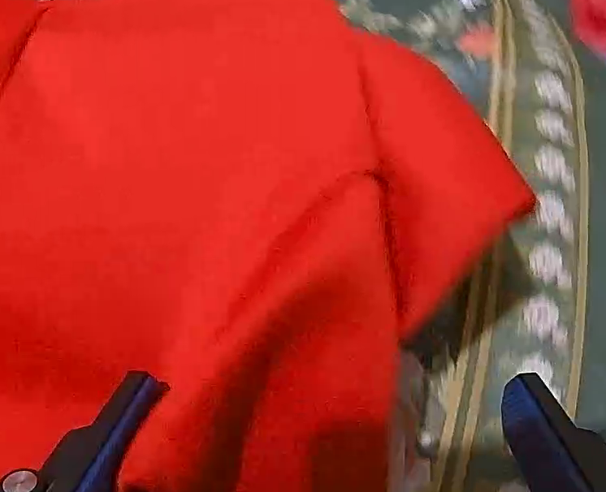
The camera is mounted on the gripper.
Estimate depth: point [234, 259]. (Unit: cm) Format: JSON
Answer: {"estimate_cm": 11.1}
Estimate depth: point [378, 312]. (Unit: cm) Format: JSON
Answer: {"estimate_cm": 10.2}
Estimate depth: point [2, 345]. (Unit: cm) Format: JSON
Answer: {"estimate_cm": 11.9}
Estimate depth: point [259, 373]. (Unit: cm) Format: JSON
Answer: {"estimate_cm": 9.8}
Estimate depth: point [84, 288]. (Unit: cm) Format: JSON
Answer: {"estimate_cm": 12.0}
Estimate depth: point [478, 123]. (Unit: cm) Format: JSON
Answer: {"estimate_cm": 12.2}
